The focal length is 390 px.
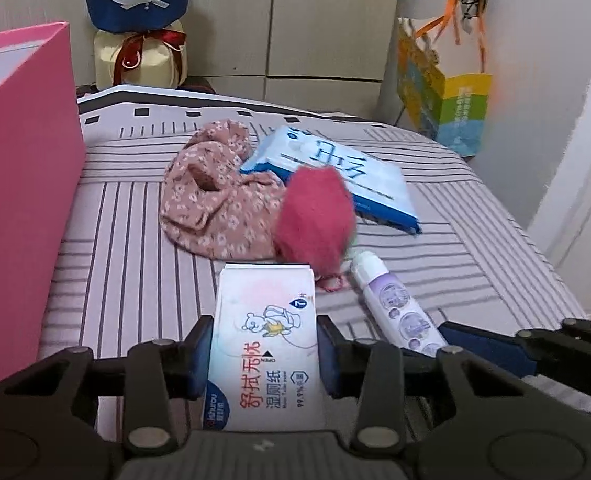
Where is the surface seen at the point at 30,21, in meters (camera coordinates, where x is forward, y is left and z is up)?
(0.657, 0.614, 0.521)

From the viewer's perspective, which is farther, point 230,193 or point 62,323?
point 230,193

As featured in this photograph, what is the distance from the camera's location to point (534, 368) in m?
0.139

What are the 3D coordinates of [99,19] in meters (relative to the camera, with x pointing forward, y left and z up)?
(0.549, 0.340, 0.396)

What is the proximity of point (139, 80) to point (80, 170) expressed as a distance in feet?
1.662

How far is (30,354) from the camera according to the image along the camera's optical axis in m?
0.141

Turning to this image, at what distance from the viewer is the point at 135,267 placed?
208 millimetres

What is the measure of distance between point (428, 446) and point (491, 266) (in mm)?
238

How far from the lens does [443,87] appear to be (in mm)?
602

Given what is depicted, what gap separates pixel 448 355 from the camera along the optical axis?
3.67 inches

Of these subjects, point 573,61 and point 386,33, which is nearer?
point 573,61

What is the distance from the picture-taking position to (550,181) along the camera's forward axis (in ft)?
1.760

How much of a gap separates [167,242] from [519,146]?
2.063 feet

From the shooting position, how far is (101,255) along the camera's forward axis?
210mm

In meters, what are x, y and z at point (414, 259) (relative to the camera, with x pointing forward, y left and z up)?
(0.250, -0.079, -0.013)

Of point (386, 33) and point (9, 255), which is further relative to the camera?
point (386, 33)

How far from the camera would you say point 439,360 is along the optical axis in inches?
3.62

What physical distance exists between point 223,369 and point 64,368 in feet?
0.206

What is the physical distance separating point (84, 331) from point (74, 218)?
0.093 metres

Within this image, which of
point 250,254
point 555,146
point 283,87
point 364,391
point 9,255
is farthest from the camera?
point 283,87

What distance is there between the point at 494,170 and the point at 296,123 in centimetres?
46.7

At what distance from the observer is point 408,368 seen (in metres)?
0.095

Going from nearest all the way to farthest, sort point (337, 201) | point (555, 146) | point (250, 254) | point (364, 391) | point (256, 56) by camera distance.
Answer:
point (364, 391) < point (337, 201) < point (250, 254) < point (555, 146) < point (256, 56)
